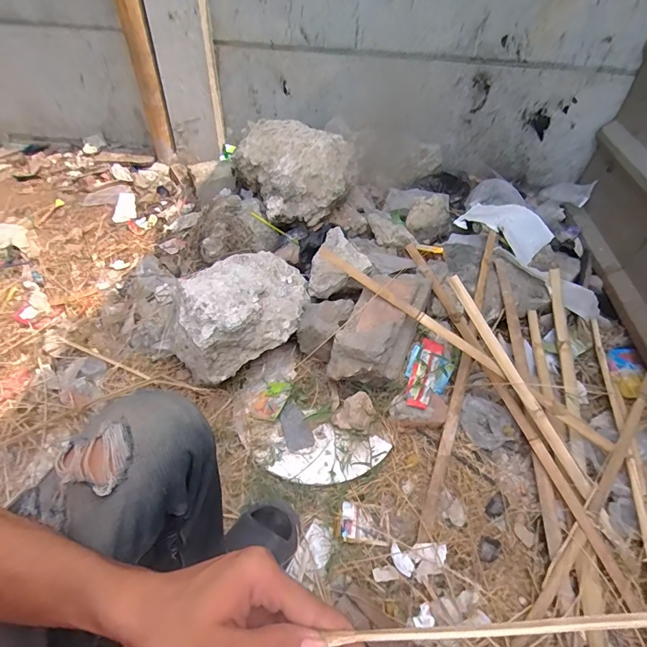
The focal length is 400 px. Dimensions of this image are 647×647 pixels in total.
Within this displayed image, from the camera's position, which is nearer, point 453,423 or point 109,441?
point 109,441

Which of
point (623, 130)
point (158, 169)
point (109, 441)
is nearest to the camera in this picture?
point (109, 441)

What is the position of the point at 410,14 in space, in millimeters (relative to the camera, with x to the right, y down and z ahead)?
(255, -903, 1175)

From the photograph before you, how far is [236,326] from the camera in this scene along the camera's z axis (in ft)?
2.708

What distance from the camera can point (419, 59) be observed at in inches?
49.32

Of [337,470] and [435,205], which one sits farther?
[435,205]

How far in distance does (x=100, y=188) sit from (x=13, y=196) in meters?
0.273

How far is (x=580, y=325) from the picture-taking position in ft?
3.551

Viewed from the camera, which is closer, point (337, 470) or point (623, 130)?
point (337, 470)

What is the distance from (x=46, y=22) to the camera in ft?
3.959

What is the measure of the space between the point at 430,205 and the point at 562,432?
74.2cm

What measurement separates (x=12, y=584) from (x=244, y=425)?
628 mm

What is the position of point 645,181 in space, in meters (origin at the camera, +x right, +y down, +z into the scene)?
(0.881, -0.389, 1.102)

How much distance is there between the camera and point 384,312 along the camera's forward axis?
3.031ft

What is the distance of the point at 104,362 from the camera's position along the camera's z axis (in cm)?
96.0

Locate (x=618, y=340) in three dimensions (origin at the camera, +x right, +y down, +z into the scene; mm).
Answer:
(778, 44, 1062)

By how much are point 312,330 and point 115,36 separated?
1269 millimetres

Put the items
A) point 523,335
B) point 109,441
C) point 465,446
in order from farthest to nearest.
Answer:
point 523,335 → point 465,446 → point 109,441

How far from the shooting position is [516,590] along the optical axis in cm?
70.5

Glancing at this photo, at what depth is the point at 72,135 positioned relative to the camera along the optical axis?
1.453m

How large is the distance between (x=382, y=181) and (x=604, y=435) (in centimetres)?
101.2

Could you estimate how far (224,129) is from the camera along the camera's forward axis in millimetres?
1479

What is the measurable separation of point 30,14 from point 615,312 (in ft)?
6.145
